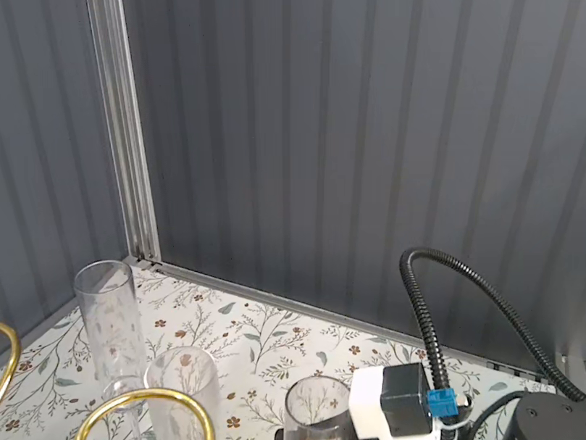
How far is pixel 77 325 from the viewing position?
745 mm

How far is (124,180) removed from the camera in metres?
0.874

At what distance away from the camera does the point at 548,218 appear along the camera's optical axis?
612mm

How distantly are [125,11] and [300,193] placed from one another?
14.10 inches

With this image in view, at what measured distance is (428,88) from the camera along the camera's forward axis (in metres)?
0.612

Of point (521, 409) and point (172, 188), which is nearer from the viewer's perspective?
point (521, 409)

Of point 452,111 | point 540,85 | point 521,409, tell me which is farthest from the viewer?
point 452,111

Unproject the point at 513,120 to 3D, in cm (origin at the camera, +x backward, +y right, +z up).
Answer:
(-58.3, 27.5, 11.4)

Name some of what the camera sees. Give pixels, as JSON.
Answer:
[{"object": "clear wine glass", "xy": [318, 433]}]

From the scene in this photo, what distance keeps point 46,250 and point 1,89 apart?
0.224m

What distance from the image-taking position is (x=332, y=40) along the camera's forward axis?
641 millimetres

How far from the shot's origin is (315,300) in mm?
841

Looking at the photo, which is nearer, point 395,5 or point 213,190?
point 395,5

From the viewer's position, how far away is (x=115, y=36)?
0.765m

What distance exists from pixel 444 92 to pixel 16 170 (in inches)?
22.51

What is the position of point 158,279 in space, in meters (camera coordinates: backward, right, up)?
(-0.834, -0.219, -0.094)

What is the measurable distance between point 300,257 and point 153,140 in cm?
30.5

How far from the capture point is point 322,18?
635 millimetres
